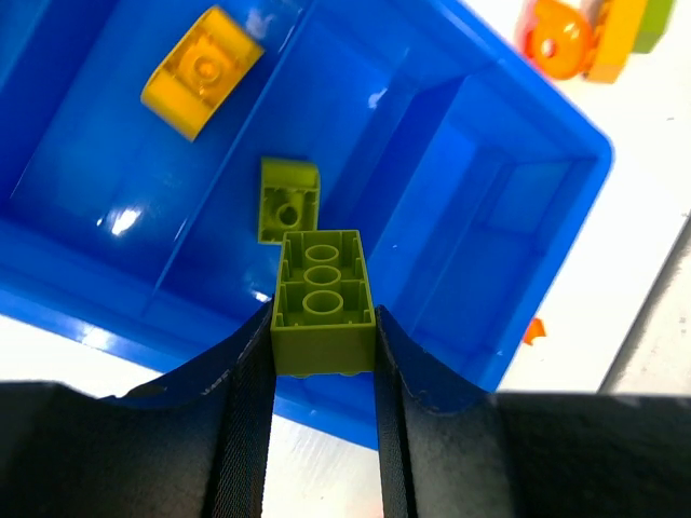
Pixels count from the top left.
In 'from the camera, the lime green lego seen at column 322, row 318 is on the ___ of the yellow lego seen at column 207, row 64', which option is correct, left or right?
right
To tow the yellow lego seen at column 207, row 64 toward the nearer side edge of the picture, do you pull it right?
no
